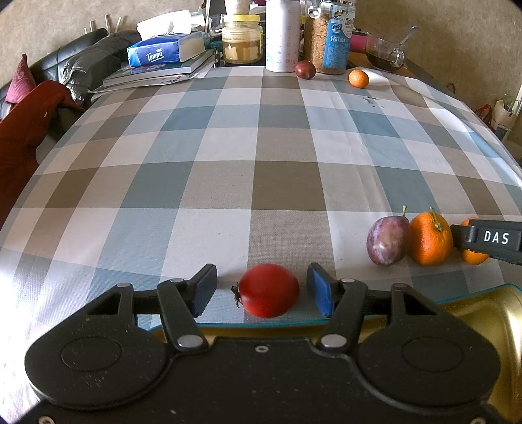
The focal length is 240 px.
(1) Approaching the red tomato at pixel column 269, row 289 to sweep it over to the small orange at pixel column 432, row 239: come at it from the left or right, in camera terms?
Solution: left
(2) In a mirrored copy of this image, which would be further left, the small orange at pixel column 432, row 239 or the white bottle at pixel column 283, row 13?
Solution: the small orange
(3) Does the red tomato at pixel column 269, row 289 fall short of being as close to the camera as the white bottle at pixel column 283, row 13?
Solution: no
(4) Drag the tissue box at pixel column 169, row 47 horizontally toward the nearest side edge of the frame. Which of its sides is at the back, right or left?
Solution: right
